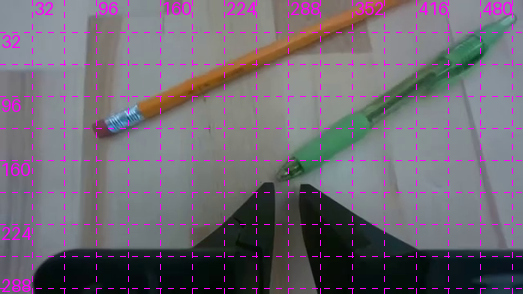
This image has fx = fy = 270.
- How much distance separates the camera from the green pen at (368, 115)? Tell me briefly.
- I'd estimate 11.4 cm.
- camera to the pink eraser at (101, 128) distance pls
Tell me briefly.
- Roughly 10.8 cm.
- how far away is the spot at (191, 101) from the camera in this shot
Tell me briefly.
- I'd say 11.6 cm.
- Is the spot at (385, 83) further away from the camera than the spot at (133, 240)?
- yes
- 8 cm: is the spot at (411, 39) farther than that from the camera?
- yes
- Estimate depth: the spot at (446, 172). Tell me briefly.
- About 11.8 cm from the camera.
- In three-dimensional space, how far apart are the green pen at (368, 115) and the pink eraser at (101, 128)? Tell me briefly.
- Roughly 11.1 cm.
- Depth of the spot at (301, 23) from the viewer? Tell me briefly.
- I'd say 12.7 cm.
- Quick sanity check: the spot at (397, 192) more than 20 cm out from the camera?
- no
